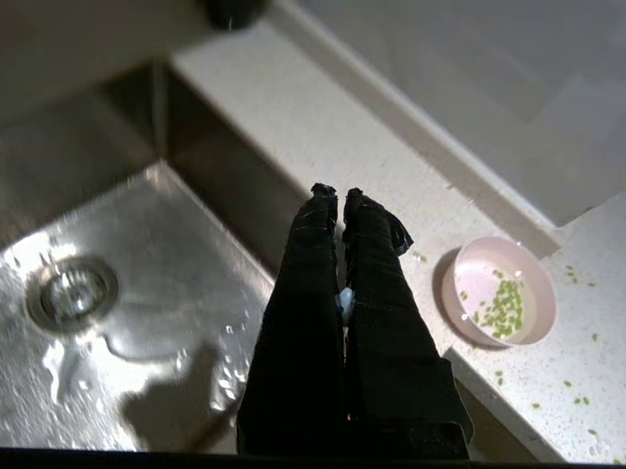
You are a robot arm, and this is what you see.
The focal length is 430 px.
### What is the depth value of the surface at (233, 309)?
Roughly 0.621 m from the viewpoint.

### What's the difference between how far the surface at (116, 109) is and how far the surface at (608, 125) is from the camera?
The gap is 0.123 m.

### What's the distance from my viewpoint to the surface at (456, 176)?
The surface at (456, 176) sits about 0.539 m away.

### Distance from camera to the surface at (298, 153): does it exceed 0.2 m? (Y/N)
Y.

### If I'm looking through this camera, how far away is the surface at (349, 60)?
Roughly 0.546 m from the viewpoint.

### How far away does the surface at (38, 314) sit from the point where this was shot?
Depth: 0.556 m.

